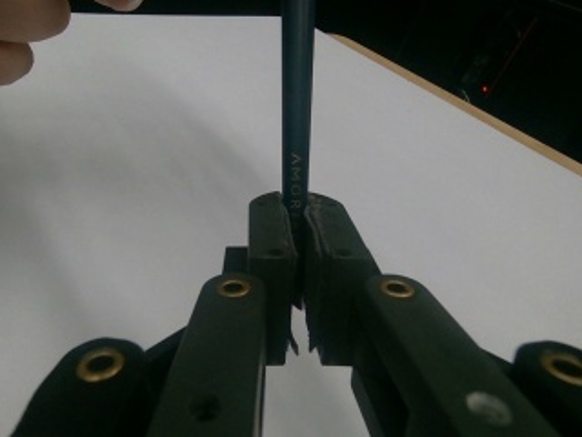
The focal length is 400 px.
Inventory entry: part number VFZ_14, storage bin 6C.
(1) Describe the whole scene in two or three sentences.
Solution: A black gripper with brass-coloured rings at its joints holds a thin, dark blue stick upright between its two jaws. Behind it is a white surface with a light wood-coloured edge, and part of a person's hand shows at the upper left. The area beyond the surface is very dark, with a small red light.
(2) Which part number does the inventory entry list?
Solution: The part number listed is VFZ_14.
(3) please estimate depth for the point at (295, 101)
Solution: around 8.3 cm
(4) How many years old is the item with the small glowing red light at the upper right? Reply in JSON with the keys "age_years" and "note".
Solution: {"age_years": null, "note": "The photo can't show how old it is, so I can't tell."}
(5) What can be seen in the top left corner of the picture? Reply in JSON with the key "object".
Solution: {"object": "part of a person's hand"}
(6) Say how far the point at (295, 101) is from pixel (197, 244).
Solution: around 11.6 cm
